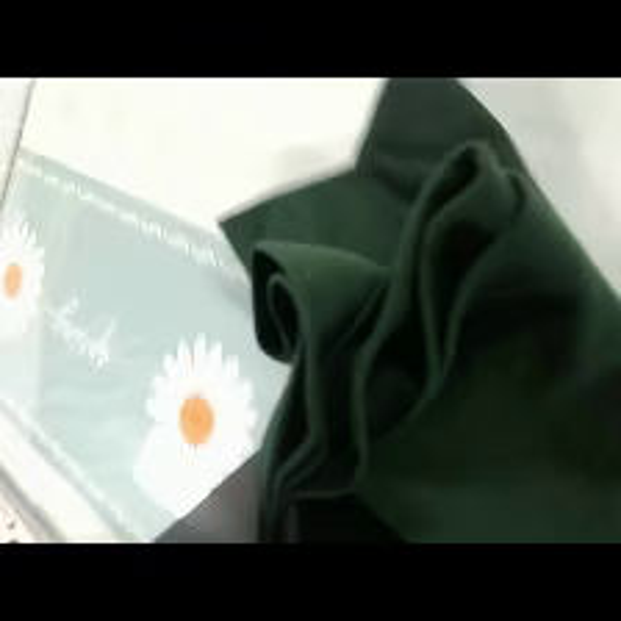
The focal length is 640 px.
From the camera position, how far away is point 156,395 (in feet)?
1.779

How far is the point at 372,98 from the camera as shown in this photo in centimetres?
40.9

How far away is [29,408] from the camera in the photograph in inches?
26.76

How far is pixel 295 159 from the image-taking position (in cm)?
45.2

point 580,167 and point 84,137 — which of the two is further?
point 84,137

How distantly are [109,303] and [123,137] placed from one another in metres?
0.155

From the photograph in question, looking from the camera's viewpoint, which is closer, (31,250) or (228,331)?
(228,331)

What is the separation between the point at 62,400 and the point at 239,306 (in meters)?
0.257

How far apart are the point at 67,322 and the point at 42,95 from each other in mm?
258

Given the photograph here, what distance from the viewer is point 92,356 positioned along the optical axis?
1.992 ft

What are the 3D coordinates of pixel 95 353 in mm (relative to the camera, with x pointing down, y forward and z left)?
(8, 603, 165)

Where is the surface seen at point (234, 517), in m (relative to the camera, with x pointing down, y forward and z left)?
(0.039, 0.143, 0.008)

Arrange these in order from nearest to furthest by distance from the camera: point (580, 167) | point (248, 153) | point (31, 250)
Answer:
point (580, 167)
point (248, 153)
point (31, 250)

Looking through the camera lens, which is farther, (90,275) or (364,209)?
(90,275)

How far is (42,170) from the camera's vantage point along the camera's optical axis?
68.4cm

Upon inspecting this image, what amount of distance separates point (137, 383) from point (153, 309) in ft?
0.224

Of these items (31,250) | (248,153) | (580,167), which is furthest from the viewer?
(31,250)

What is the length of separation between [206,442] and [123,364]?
12.5cm

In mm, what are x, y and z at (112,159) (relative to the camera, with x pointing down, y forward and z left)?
(-176, 601, 149)

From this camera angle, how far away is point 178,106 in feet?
1.771

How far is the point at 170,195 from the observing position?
21.31 inches

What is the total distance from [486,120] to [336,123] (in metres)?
0.107

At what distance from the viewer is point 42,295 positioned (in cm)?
67.2
